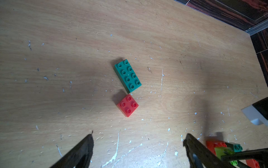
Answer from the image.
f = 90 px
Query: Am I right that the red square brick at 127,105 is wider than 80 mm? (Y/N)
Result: N
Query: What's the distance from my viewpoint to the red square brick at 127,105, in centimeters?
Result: 19.0 cm
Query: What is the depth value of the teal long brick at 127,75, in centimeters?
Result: 20.4 cm
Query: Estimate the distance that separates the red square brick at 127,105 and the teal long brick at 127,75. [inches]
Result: 2.3 in
